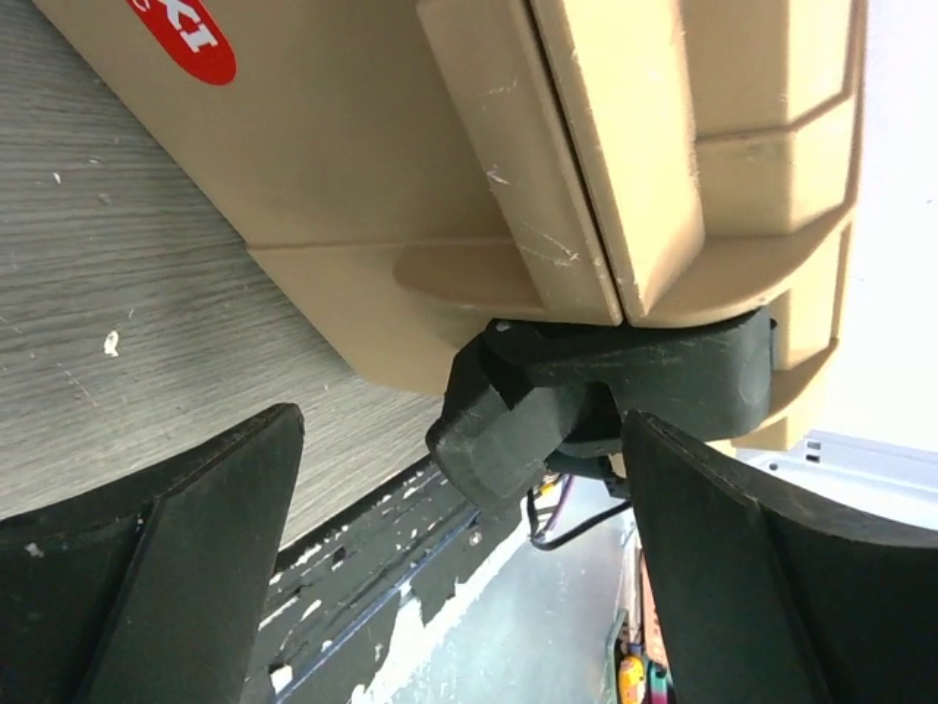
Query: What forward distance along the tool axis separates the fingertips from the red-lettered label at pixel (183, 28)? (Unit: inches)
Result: 3.2
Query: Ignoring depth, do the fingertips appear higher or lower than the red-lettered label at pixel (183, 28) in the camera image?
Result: lower
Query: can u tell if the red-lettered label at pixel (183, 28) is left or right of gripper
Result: left
